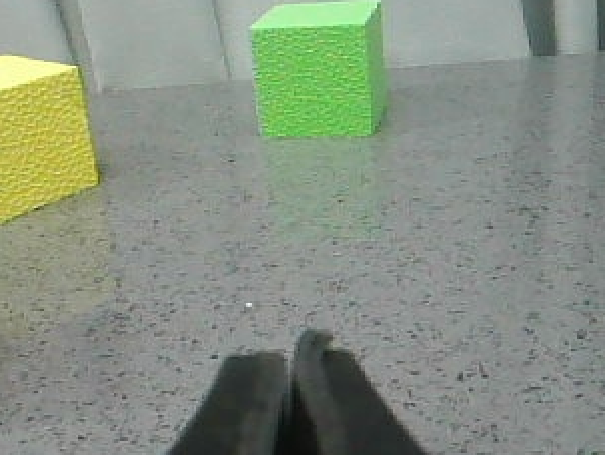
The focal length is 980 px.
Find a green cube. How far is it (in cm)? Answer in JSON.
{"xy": [317, 51], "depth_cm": 49.8}
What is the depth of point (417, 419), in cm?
27.6
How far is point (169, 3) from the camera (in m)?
0.625
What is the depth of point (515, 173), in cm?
44.4
